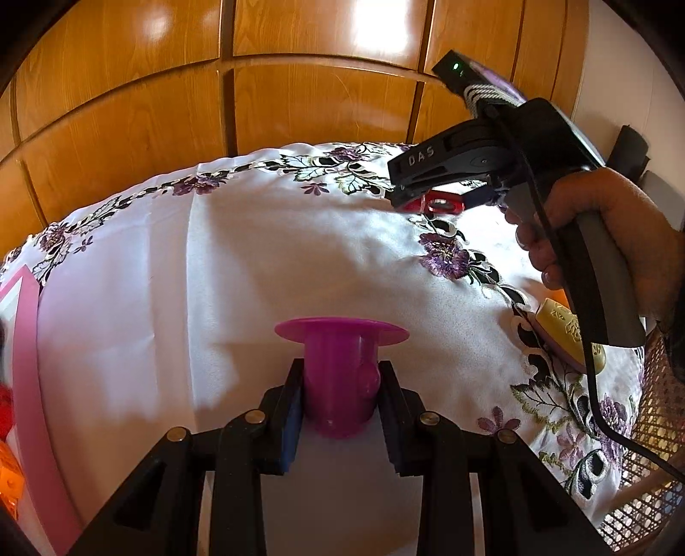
Need depth of the red cylinder near [438, 206] from the camera. I need it in cm. Tell me briefly. Around 23.0 centimeters.
Work out how far the surface at [151, 346] is from the camera's viewpoint. I need it in cm. Tell me briefly. Close to 11.6 centimeters.
The surface at [501, 112] and the white embroidered tablecloth near [223, 265]: which is further from the camera? Tell me briefly. It's the white embroidered tablecloth near [223, 265].
please estimate depth for the surface at [395, 102]
I need it in cm. Tell me briefly. 41.7 centimeters from the camera.
Tell me the distance between the camera and the surface at [224, 352]. I need it in cm. Tell me briefly. That's 12.3 centimeters.
delta depth the surface at [270, 264] vs the surface at [479, 148], in cm? Tell me briefly. I'd say 6.5 centimeters.
How far does the camera sit from the surface at [278, 273], in cm? Tell me briefly. Depth: 16.7 centimeters.
